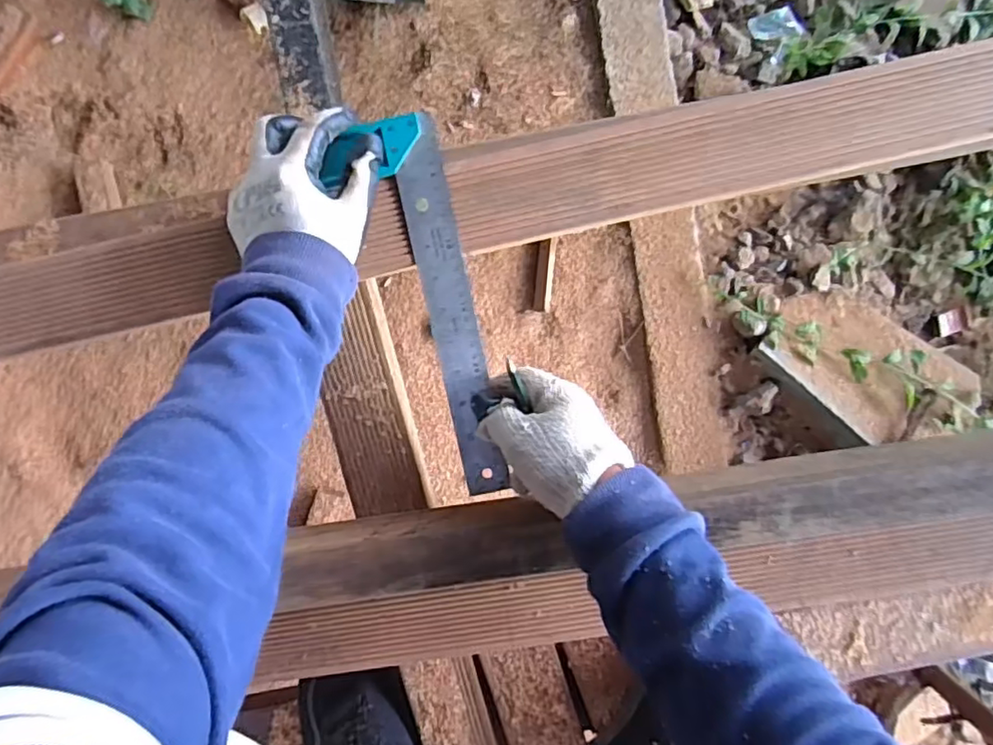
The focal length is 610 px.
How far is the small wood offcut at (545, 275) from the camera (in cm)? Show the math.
Edge pixels: (548, 239), (540, 312)
Actual size ≈ 17.0 cm
Size in pixels = √((548 − 540)² + (312 − 239)²) = 73 px
Distance from the camera = focal length × actual size / size in pixels = 610 × 17.0 / 73 = 142.1 cm
